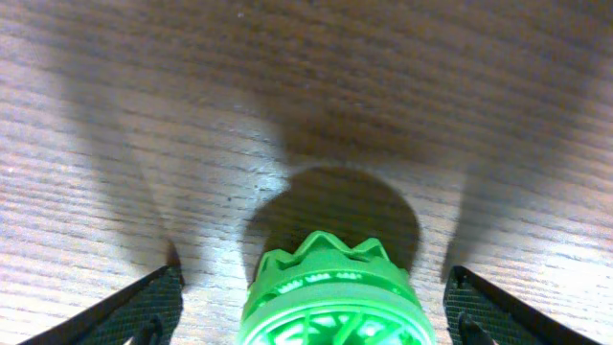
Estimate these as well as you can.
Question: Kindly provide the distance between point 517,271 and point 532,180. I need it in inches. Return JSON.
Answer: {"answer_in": 1.4}

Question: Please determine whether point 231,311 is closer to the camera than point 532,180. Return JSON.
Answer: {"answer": false}

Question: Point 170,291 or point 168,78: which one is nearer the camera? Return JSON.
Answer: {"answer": "point 168,78"}

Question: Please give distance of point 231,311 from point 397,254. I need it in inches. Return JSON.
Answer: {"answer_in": 2.3}

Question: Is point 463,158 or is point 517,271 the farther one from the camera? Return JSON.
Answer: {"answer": "point 517,271"}

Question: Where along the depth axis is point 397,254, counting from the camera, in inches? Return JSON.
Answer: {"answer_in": 3.7}

